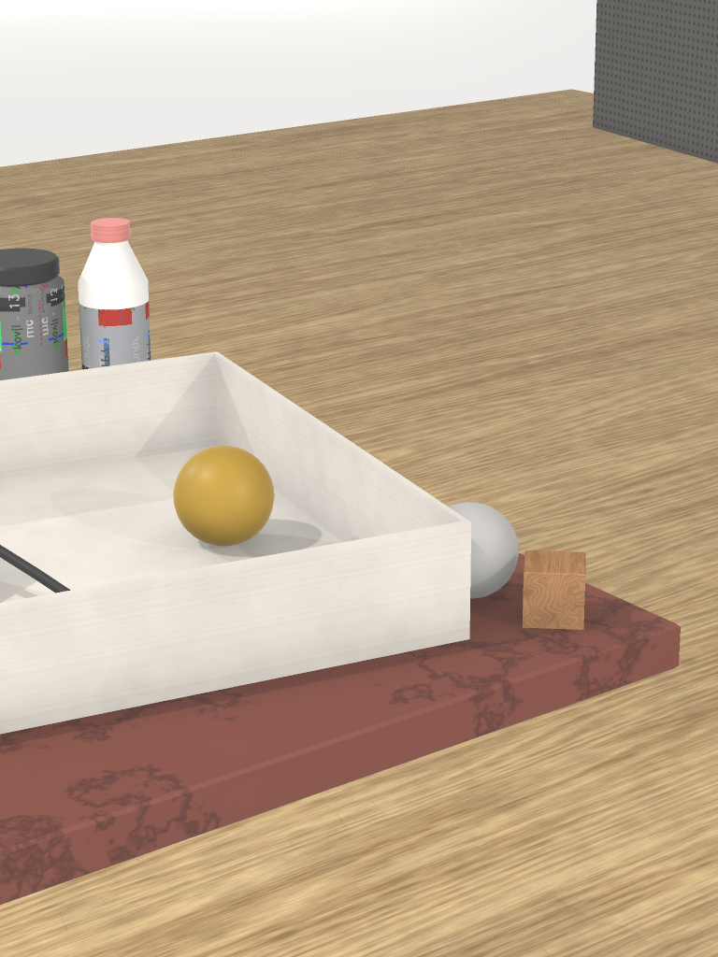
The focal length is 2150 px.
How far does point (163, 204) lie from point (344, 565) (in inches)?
185.29

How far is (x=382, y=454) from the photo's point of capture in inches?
152.04

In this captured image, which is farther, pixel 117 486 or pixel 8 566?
pixel 117 486

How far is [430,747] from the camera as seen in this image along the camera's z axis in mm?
1208

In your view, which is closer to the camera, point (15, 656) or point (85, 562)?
point (15, 656)

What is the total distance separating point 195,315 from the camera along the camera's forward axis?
476.1 cm

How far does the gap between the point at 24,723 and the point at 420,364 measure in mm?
3258

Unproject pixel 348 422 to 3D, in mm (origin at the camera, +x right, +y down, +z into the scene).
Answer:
(-20, -105, 4036)

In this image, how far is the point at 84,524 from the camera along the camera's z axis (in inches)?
57.66

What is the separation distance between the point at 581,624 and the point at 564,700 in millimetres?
56

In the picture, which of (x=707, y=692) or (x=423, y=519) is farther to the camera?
(x=707, y=692)

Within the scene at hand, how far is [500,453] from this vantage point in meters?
3.864

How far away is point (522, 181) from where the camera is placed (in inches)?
240.19

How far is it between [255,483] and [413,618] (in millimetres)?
183

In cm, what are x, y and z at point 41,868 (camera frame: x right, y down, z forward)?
(-15.8, 19.4, 106.7)

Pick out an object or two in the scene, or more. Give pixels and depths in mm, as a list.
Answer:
- bottle (113, 299): 1650 mm

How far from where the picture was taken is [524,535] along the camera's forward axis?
11.409 ft

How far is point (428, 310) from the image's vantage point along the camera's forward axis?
4.790m
